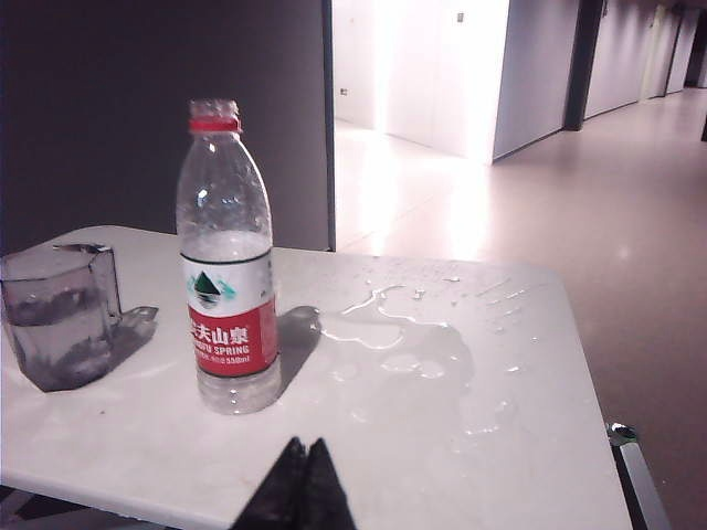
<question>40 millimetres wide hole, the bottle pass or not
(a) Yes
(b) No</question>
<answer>b</answer>
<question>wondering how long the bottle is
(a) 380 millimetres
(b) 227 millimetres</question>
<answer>b</answer>
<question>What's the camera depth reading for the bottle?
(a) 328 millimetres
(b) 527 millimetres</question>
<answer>a</answer>
